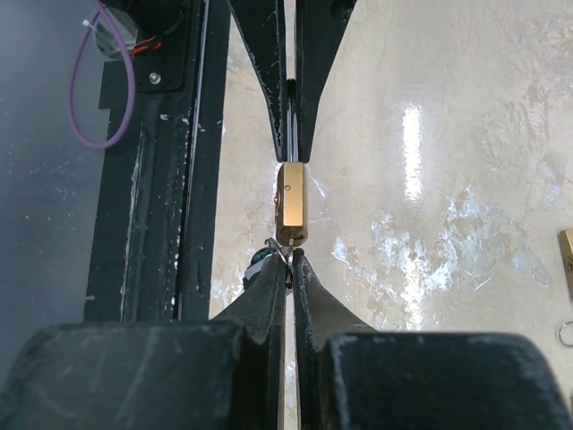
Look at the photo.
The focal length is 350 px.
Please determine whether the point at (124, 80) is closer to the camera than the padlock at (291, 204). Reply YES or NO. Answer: NO
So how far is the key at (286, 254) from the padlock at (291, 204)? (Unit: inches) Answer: 1.0in
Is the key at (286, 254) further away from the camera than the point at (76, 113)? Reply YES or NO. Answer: NO
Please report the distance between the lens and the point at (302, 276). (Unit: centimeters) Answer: 11.5cm
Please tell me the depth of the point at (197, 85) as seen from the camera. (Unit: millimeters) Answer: 435mm
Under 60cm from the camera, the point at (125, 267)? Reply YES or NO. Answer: YES
